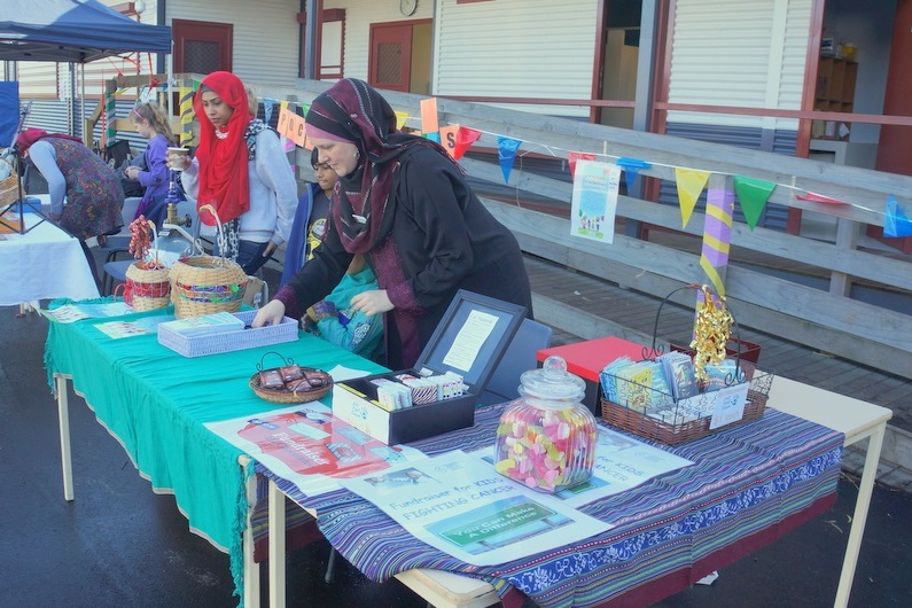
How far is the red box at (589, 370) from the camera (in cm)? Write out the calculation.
Edges: (536, 354), (600, 405)
True size ≈ 23.9 cm
Size in the image = sqrt((600 - 536)^2 + (405 - 354)^2) = 82 px
Focal length ≈ 840 px
Distance from the camera = focal length * true size / size in the image = 840 * 23.9 / 82 = 244.8 cm
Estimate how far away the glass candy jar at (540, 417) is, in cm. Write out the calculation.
Edges: (553, 355), (553, 493)
True size ≈ 28.8 cm
Size in the image = 493 - 355 = 138 px
Distance from the camera = focal length * true size / size in the image = 840 * 28.8 / 138 = 175.3 cm
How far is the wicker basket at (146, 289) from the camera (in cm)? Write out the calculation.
Edges: (145, 261), (145, 311)
True size ≈ 19.4 cm
Size in the image = 311 - 261 = 50 px
Distance from the camera = focal length * true size / size in the image = 840 * 19.4 / 50 = 325.9 cm
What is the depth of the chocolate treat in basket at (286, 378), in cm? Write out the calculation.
Edges: (257, 365), (329, 392)
True size ≈ 21.5 cm
Size in the image = sqrt((329 - 257)^2 + (392 - 365)^2) = 77 px
Distance from the camera = focal length * true size / size in the image = 840 * 21.5 / 77 = 234.5 cm
